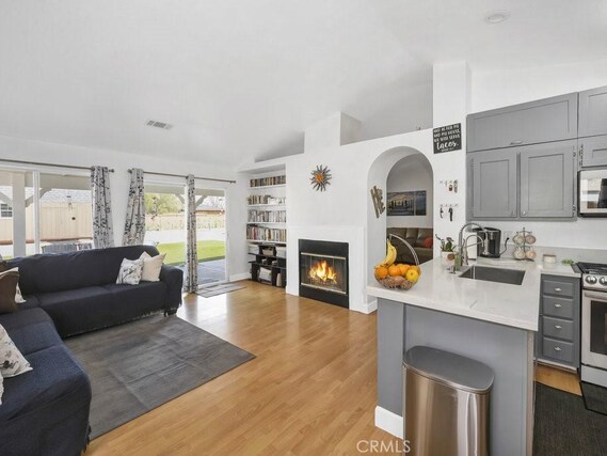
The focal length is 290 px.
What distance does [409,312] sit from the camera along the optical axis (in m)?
1.85

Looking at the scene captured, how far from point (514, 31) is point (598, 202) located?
1.69m

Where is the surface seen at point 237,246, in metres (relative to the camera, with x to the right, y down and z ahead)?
(-1.44, 0.39, 6.27)

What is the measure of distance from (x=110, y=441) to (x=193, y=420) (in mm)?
502

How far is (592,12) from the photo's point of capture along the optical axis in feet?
7.36

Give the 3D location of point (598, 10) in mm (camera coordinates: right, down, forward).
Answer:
(2200, -1624, 2218)

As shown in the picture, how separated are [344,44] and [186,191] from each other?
3.71m

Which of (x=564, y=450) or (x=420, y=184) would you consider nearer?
(x=564, y=450)

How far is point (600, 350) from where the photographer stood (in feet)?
7.96

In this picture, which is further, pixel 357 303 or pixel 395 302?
pixel 357 303

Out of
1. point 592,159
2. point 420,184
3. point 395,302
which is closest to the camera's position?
point 395,302

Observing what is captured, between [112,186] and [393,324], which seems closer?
[393,324]

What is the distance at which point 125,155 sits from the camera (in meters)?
4.68

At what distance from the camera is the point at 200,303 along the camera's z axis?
15.2ft

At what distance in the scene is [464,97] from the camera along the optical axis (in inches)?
132

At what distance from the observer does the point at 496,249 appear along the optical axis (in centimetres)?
324

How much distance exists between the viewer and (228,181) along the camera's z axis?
603cm

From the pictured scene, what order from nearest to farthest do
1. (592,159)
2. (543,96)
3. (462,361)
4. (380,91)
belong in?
1. (462,361)
2. (592,159)
3. (543,96)
4. (380,91)

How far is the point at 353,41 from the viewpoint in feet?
9.93

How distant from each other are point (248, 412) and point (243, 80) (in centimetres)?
345

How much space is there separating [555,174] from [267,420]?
11.1 feet

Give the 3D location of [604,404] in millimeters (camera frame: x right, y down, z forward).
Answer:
(2252, 1319, 2232)

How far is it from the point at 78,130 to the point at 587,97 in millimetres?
5737
